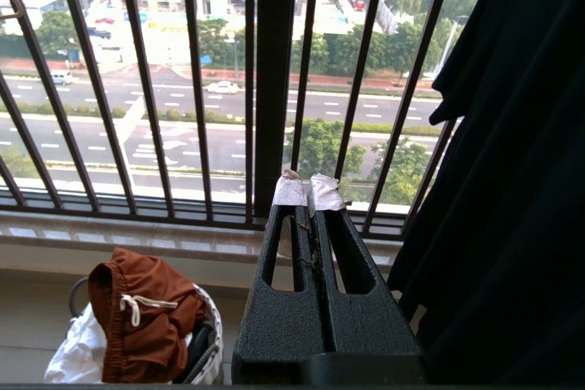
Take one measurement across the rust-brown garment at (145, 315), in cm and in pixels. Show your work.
Physical span ≈ 24.5 cm
Opposite edges: (95, 315), (203, 315)
Apparent span = 203 - 95 = 108 px
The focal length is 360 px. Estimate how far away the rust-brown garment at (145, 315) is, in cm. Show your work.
Distance = focal length * physical span / apparent span = 360 * 24.5 / 108 = 81.7 cm
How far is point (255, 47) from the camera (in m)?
0.81
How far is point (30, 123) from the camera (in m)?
0.99
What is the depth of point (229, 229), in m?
1.21
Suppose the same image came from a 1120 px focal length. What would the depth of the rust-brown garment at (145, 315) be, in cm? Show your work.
Distance = focal length * physical span / apparent span = 1120 * 24.5 / 108 = 254.1 cm
